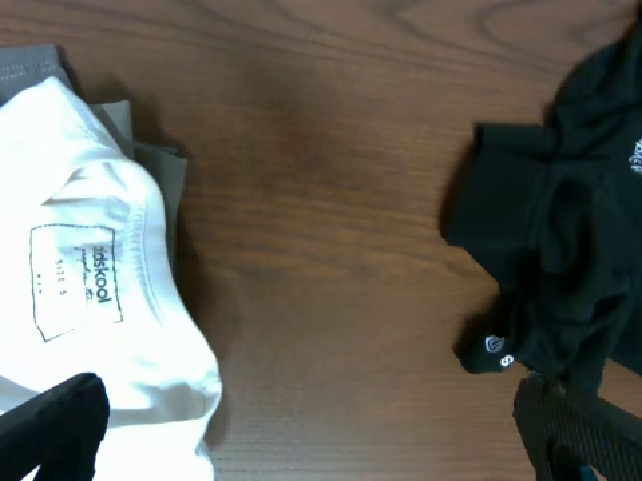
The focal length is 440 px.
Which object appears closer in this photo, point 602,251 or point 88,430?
point 88,430

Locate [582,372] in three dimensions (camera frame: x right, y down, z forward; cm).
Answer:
(19.2, 9.7, 31.9)

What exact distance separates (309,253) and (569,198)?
0.638ft

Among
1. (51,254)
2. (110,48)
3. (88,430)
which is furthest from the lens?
(110,48)

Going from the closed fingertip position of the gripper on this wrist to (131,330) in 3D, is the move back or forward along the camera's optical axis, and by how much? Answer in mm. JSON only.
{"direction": "forward", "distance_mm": 123}

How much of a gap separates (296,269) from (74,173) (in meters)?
0.168

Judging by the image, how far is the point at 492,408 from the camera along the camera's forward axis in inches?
13.52

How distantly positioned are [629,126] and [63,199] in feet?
1.565

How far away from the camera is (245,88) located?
36.4cm

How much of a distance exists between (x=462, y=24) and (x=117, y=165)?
0.350 metres

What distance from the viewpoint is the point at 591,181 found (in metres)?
0.327

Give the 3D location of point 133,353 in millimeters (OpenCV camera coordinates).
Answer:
(-98, 59, 223)

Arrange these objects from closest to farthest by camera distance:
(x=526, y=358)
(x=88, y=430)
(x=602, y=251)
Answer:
(x=88, y=430)
(x=602, y=251)
(x=526, y=358)

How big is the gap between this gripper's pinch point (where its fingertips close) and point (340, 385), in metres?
0.243

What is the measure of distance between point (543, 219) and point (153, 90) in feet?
1.038

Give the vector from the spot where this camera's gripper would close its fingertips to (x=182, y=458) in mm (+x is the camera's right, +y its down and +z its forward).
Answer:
(-72, 84, 135)

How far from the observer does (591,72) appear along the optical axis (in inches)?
17.00

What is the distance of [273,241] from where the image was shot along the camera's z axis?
341mm

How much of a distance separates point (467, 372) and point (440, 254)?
0.315ft

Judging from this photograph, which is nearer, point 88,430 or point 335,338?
point 88,430

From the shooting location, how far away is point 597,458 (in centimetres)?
7.2

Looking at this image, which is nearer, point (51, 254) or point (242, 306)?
point (51, 254)

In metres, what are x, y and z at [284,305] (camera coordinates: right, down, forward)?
(-0.028, 0.049, 0.331)

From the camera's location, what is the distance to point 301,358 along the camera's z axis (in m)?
0.325

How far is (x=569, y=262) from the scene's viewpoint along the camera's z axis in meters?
0.308

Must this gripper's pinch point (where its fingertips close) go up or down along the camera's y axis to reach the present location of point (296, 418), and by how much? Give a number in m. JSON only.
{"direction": "down", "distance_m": 0.096}

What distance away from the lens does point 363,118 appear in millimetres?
378
